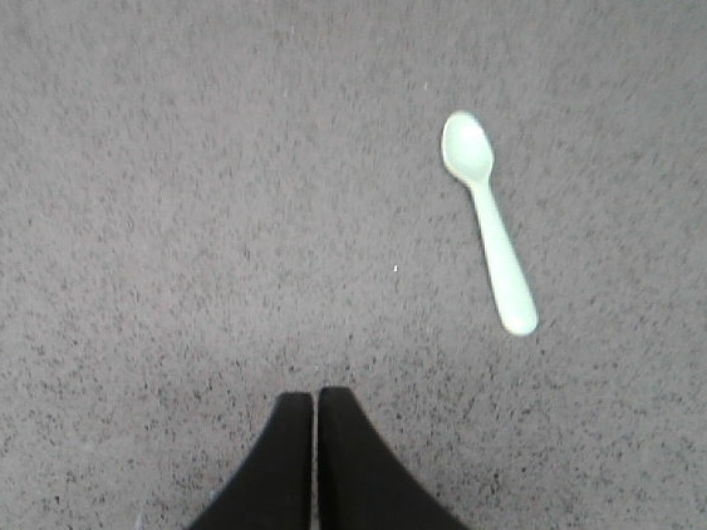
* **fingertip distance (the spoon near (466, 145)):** 334 mm
